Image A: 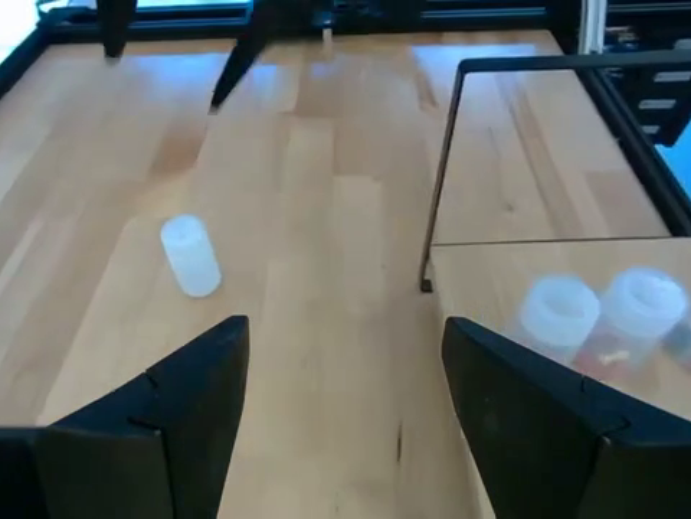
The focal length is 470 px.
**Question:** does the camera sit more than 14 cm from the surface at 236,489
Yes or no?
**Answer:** yes

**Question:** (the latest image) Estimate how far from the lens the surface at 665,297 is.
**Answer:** ~23.4 cm

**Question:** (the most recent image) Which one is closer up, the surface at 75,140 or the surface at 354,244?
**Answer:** the surface at 354,244

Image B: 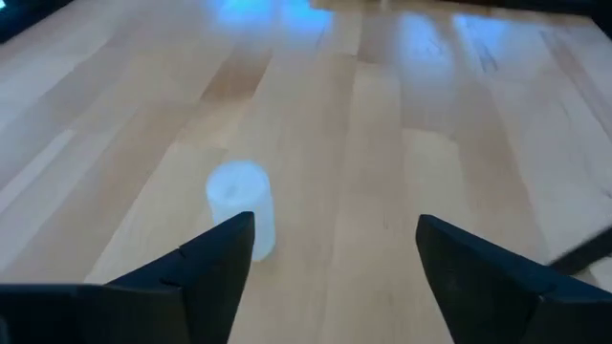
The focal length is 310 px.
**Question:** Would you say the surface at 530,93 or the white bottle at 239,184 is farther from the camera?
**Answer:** the surface at 530,93

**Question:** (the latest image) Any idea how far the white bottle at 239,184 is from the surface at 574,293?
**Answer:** ~12.8 cm

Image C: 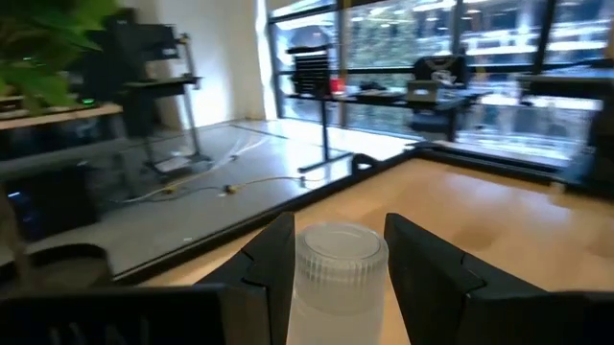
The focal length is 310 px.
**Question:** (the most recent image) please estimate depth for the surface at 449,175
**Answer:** ~68.8 cm

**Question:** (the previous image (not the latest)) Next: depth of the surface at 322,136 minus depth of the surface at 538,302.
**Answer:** ~21.3 cm

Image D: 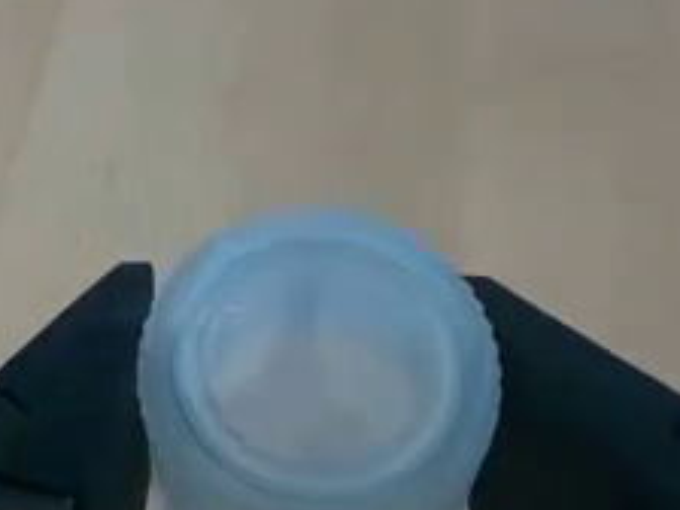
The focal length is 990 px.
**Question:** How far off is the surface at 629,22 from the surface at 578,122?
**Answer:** ~3.0 cm

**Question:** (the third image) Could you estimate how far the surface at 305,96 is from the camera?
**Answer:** ~271.8 cm

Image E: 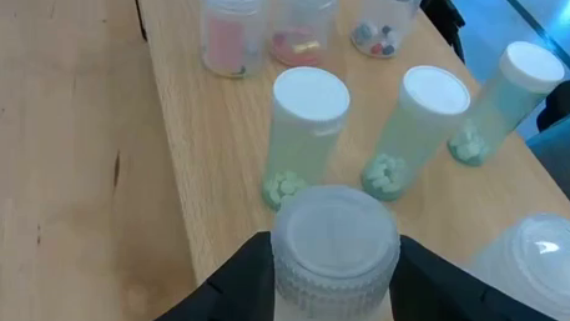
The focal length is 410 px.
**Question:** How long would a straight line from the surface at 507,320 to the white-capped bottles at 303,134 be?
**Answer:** ~9.4 cm

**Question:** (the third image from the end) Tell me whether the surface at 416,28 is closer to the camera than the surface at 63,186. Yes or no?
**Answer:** no

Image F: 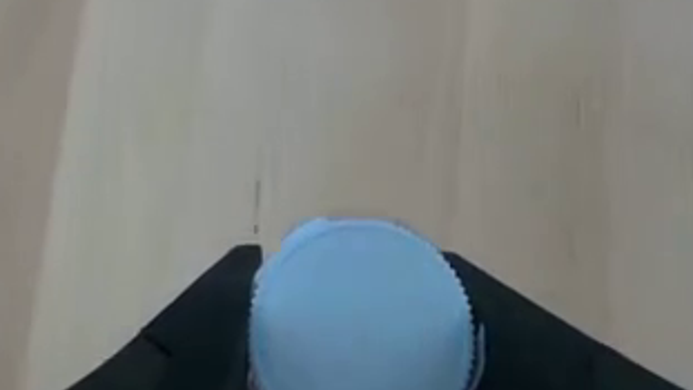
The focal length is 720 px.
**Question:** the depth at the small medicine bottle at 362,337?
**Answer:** ~8.2 cm

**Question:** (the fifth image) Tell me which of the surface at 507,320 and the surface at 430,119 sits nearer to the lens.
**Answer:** the surface at 507,320

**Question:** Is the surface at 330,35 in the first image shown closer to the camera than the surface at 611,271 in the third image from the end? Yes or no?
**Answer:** no

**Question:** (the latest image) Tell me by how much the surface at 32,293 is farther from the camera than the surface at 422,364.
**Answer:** ~16.3 cm

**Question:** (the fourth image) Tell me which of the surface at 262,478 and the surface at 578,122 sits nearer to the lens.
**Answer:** the surface at 262,478

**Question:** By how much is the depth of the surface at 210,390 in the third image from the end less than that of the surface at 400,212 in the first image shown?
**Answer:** 34.2 cm

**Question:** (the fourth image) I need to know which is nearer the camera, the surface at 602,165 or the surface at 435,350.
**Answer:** the surface at 435,350

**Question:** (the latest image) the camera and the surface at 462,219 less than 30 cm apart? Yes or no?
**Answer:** yes

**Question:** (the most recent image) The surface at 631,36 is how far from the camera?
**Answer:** ~24.8 cm

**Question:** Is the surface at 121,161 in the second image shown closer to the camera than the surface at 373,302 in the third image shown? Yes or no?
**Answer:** no

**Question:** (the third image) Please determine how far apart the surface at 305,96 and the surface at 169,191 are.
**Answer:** ~157.1 cm

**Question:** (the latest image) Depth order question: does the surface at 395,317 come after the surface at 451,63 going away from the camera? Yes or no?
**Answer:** no

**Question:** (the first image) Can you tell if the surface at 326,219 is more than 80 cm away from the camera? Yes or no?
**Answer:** no

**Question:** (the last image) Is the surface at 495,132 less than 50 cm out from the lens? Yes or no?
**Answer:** yes

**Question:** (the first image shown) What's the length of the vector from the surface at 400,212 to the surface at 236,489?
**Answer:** ~26.3 cm

